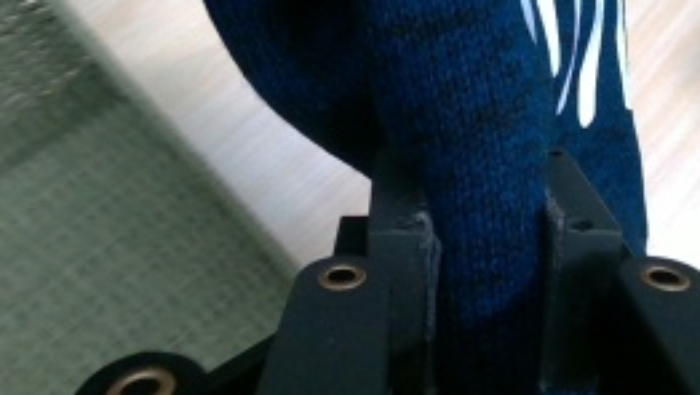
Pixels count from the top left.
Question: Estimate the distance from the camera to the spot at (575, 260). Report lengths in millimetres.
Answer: 79 millimetres

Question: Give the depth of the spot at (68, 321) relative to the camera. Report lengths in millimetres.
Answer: 381 millimetres

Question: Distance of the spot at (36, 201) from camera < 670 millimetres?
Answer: yes

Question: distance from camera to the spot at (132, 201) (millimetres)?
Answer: 399 millimetres

